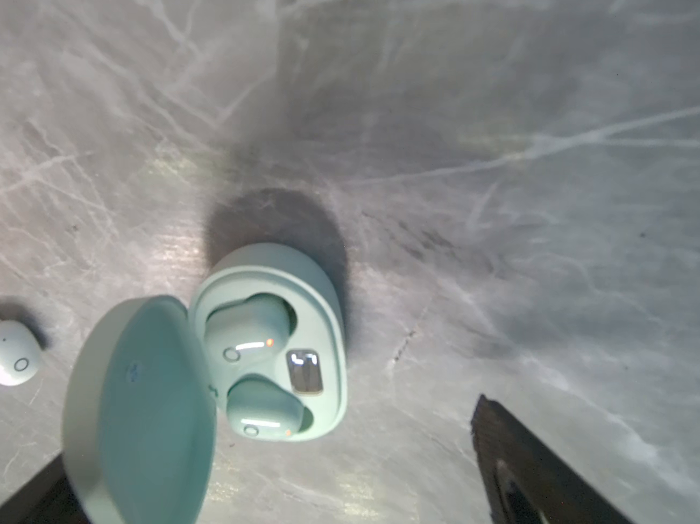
The side of the gripper that the small white earbud at pixel (x=4, y=345) is on is the left.
Along the tool axis, the small white earbud at pixel (x=4, y=345) sits beyond the tool tip by 2.6 centimeters.
